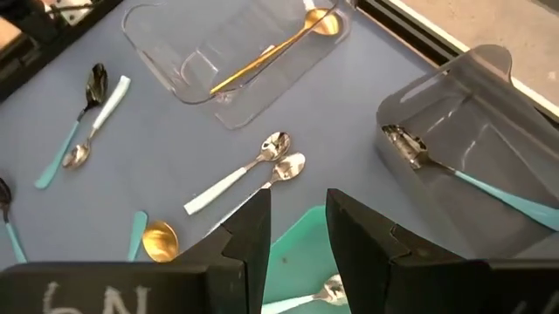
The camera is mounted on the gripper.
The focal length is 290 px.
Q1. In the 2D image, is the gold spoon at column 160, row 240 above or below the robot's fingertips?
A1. Below.

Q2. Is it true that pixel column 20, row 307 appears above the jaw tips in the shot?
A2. No.

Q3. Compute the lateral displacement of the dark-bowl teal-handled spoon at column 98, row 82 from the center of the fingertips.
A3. 28.2 cm to the left.

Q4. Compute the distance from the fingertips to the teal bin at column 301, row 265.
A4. 23.5 cm.

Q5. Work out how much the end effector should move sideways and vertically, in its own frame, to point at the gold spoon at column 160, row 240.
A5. 15.0 cm to the left / 15.7 cm down.

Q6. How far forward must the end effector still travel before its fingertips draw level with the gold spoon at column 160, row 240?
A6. 18.2 cm.

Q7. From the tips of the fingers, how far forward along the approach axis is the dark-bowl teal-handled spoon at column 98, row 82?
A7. 34.0 cm.

